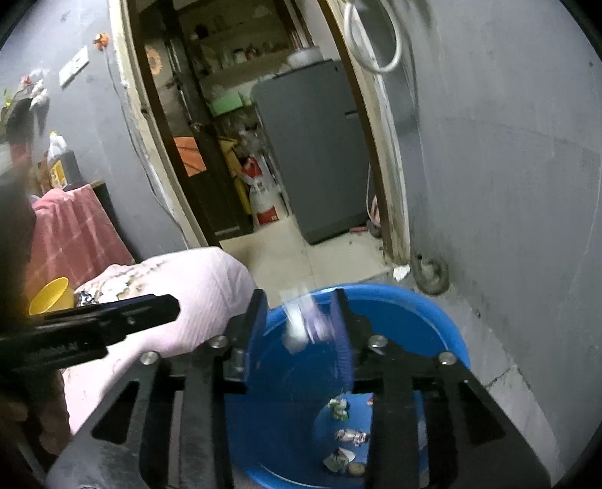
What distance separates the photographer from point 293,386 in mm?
338

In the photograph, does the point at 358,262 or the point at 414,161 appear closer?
the point at 414,161

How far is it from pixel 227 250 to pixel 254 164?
0.61 m

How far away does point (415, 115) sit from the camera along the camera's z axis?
23.64 inches

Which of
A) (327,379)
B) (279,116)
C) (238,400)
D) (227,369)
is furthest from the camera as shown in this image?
(279,116)

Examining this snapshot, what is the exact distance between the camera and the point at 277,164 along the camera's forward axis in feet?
3.37

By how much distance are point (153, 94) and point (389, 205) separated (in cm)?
93.9

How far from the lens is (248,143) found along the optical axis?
4.925ft

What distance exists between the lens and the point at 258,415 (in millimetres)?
257

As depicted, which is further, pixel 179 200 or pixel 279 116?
pixel 279 116

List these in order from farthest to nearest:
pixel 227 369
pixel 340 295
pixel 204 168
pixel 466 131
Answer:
pixel 204 168
pixel 466 131
pixel 340 295
pixel 227 369

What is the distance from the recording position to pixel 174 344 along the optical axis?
186 mm

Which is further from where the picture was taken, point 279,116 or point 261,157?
point 261,157

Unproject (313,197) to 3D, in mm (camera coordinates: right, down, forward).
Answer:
(58, -226, 1105)

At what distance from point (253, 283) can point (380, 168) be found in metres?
0.61

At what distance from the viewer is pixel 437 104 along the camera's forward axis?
0.47m

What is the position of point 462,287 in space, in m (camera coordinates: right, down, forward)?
(0.552, 0.149, 0.653)

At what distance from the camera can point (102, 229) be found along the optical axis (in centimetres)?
53.4

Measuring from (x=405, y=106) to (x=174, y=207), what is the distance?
31.79 inches

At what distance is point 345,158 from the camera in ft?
3.39

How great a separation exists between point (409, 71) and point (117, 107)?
92.7 centimetres

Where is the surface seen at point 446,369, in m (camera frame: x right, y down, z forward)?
(0.052, 0.045, 0.064)

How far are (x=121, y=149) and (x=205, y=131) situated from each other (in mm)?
849
